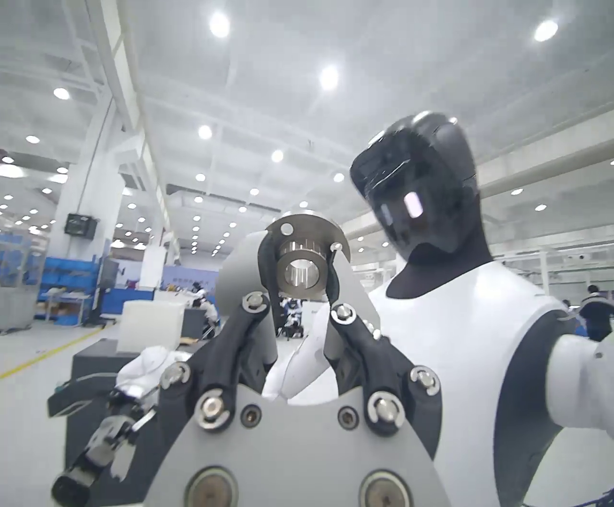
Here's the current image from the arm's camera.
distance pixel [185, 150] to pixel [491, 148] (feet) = 24.0
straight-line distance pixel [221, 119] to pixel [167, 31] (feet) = 5.5
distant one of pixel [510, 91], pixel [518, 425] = pixel [510, 91]
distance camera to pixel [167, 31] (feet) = 11.4
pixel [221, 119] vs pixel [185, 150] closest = pixel [221, 119]
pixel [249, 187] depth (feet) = 23.1
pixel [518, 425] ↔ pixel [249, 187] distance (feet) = 24.3
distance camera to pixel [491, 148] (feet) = 15.6
